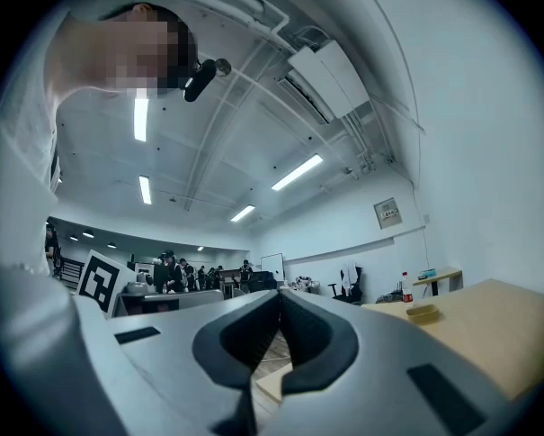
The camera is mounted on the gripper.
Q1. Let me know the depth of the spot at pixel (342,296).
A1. 242.4 centimeters.

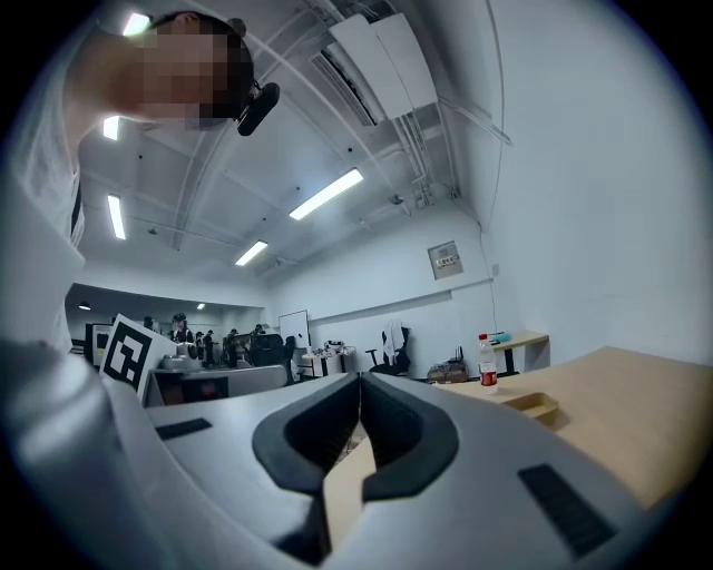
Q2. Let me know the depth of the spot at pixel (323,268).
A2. 388.9 centimeters.

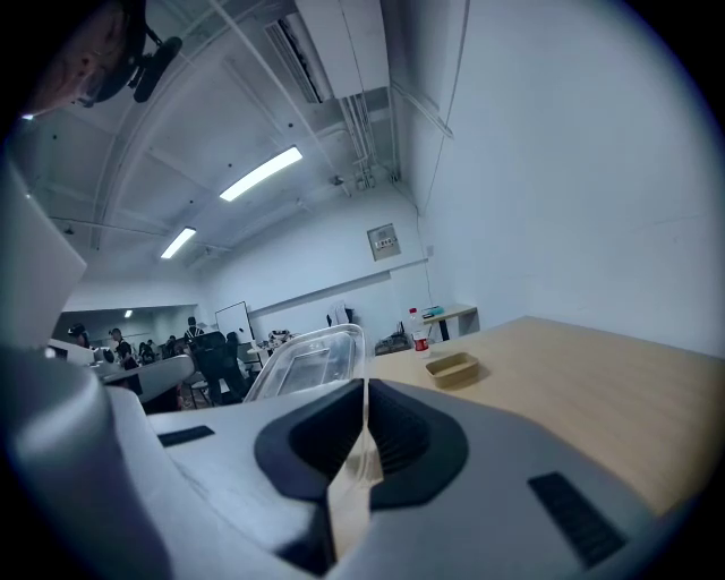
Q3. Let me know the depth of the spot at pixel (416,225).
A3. 270.9 centimeters.

